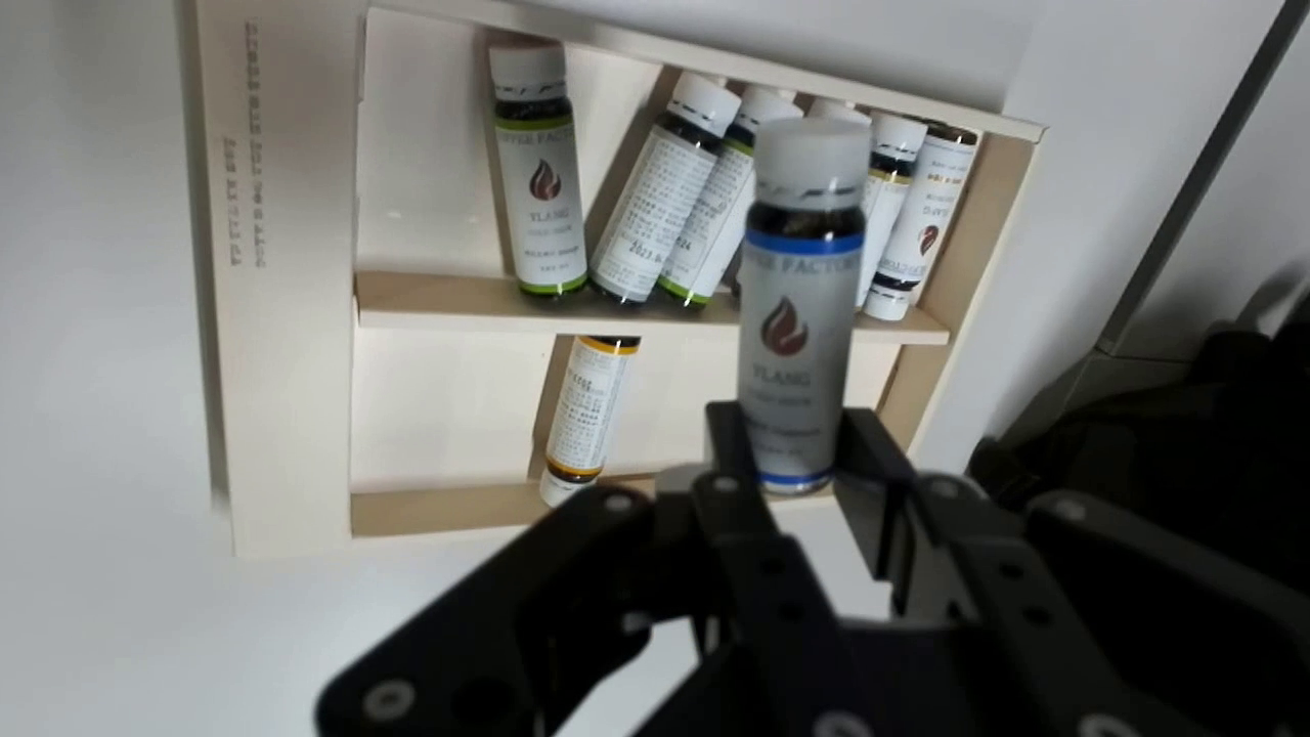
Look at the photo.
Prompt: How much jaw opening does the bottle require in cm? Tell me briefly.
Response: It's about 2.3 cm across.

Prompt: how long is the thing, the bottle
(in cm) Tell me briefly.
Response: Approximately 7.6 cm.

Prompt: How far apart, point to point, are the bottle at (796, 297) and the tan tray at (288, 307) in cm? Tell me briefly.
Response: ~15.2 cm

